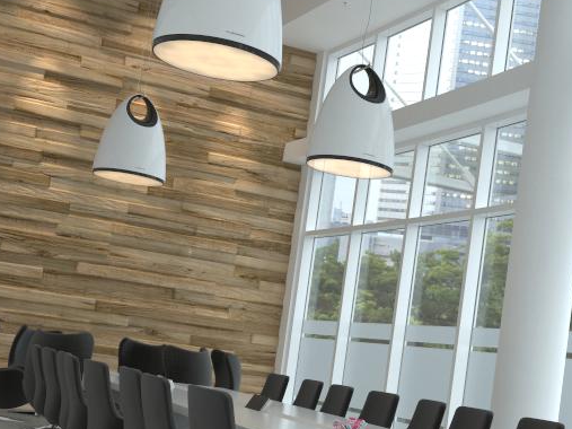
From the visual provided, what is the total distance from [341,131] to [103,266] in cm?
670

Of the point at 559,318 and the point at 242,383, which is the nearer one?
the point at 559,318

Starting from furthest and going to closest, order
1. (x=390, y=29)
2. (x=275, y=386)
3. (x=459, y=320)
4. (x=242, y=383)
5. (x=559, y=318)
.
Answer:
(x=242, y=383), (x=390, y=29), (x=459, y=320), (x=275, y=386), (x=559, y=318)

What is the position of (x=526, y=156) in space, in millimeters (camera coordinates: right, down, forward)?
(2323, -567, 9621)

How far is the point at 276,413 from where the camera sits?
24.5ft

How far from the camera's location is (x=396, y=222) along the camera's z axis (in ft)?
44.4

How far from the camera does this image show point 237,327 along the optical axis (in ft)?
52.1

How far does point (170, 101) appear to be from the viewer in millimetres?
15922

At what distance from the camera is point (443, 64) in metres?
13.5

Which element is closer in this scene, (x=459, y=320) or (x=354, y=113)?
(x=354, y=113)

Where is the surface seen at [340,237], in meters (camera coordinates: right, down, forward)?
(0.83, 0.35, 15.33)

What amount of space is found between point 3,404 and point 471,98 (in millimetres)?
6429

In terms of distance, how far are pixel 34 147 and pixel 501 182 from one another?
7.11 m

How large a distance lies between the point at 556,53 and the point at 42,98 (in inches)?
330

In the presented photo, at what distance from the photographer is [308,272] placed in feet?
52.6

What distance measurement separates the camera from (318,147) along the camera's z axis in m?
9.74

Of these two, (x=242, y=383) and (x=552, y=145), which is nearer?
(x=552, y=145)

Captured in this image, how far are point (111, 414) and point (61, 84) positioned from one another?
380 inches

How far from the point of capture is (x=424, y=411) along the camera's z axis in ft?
25.5

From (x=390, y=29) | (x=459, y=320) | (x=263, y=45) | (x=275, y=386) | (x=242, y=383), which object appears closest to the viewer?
(x=263, y=45)

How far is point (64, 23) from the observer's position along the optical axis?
51.0 ft

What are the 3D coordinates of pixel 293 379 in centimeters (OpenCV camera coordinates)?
(12, 262, 1580)

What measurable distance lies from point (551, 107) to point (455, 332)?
350 cm
